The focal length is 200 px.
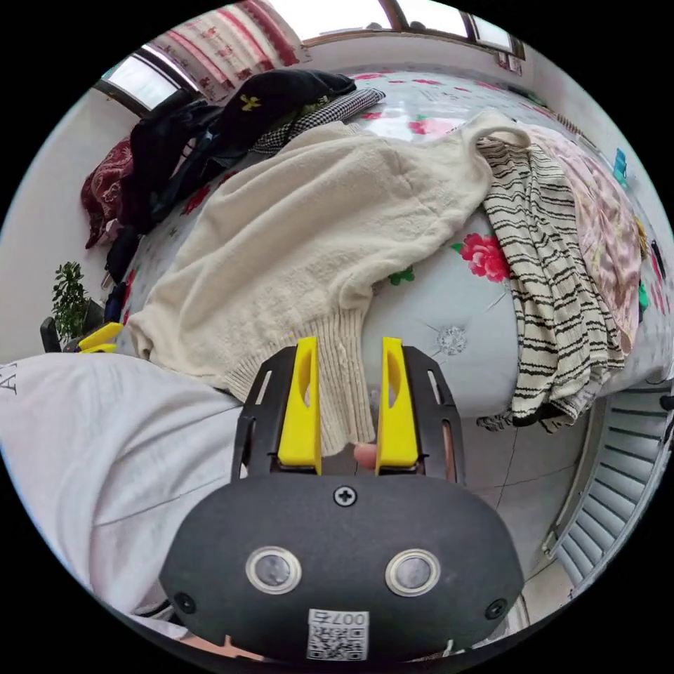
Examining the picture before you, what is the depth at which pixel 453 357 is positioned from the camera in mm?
264

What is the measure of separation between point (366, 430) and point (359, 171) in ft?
1.526

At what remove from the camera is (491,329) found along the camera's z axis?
9.92 inches

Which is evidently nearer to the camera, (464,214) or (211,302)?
(464,214)

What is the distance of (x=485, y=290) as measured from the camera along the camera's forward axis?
0.265 metres

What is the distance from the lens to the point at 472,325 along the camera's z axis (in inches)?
10.32

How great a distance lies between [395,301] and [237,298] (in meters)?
0.313

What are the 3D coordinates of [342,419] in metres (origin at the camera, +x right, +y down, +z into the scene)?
(0.005, 0.120, 0.299)

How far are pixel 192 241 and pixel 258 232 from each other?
270mm

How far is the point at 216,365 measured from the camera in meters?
0.365

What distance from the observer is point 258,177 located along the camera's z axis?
327mm

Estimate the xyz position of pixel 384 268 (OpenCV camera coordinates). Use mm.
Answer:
(65, -108, 264)

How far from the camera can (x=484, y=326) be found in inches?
10.10

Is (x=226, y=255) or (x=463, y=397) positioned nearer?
(x=463, y=397)

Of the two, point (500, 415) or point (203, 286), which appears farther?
point (203, 286)

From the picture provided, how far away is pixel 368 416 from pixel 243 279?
1.202 ft

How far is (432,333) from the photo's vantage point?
0.277m

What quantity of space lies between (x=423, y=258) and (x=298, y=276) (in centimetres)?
21.7

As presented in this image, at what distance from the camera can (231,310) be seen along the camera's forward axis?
37.3 cm

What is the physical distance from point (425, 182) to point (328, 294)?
321 millimetres

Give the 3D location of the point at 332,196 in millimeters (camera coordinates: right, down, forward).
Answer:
(-12, -281, 313)
